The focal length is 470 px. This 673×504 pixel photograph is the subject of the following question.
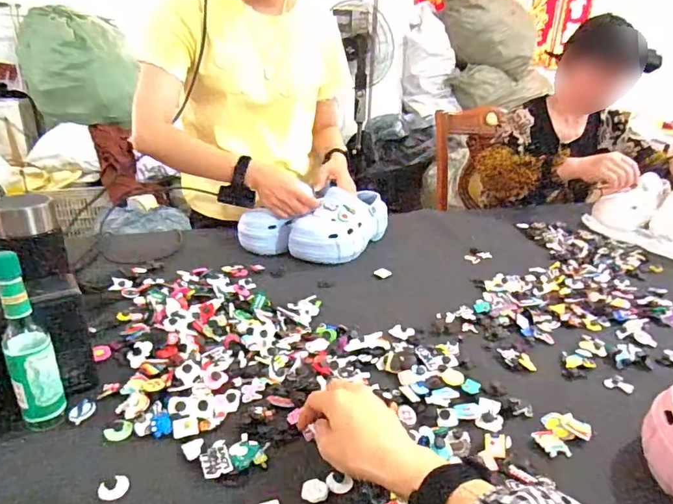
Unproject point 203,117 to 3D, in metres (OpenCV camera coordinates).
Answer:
(-0.274, -0.277, 0.971)

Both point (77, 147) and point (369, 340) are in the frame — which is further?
point (77, 147)

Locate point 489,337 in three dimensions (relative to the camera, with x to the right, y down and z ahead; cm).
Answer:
(21.4, 12.0, 65.9)

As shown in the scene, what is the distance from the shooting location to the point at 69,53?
233.4 cm

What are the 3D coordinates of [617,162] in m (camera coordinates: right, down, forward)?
(0.617, -0.197, 1.040)

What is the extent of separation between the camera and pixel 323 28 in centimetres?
101.2

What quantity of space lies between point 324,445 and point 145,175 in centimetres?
235.4

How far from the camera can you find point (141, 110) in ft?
2.796

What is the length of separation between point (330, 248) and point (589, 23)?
966mm

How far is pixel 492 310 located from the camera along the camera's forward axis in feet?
2.355

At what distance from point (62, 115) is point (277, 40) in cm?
196.0

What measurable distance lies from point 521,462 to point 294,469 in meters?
0.220

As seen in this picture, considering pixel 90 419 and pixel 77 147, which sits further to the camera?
pixel 77 147

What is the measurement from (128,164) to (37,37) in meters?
0.726

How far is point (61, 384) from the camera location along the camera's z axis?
0.484 meters

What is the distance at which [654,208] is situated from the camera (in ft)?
3.515

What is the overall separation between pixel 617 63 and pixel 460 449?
1137mm

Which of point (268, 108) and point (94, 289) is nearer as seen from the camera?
point (94, 289)

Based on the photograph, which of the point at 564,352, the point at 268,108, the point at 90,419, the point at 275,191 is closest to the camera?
the point at 90,419

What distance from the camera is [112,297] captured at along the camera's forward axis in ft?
2.353

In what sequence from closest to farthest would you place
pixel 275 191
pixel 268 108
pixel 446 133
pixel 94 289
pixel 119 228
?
pixel 94 289
pixel 275 191
pixel 268 108
pixel 446 133
pixel 119 228

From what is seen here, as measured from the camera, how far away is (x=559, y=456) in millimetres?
472

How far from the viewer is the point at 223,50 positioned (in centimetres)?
89.3
